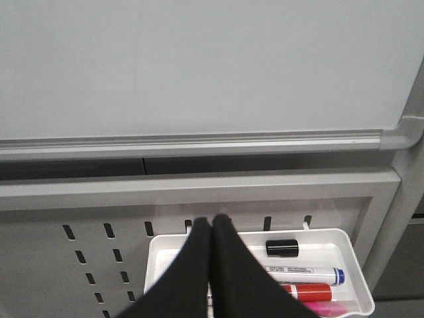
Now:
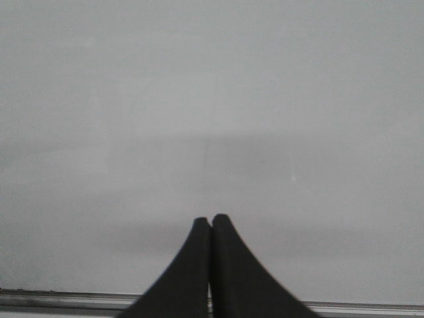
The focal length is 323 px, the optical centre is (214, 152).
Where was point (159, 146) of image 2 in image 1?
out of view
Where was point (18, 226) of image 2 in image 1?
out of view
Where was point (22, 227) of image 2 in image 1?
out of view
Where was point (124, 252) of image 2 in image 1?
[13, 71]
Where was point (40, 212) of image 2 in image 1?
out of view
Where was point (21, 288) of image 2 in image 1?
out of view
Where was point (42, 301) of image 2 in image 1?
out of view
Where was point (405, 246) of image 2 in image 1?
[344, 63]
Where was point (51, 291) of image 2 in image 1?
out of view
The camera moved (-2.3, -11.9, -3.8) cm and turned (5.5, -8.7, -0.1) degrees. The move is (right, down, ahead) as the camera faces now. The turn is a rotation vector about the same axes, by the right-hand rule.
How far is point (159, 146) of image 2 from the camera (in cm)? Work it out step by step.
Match in image 1: out of view, so can't triangulate
Estimated depth ≈ 23.7 cm
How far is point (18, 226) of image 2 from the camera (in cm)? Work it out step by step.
Match in image 1: out of view, so can't triangulate
Estimated depth ≈ 27.3 cm
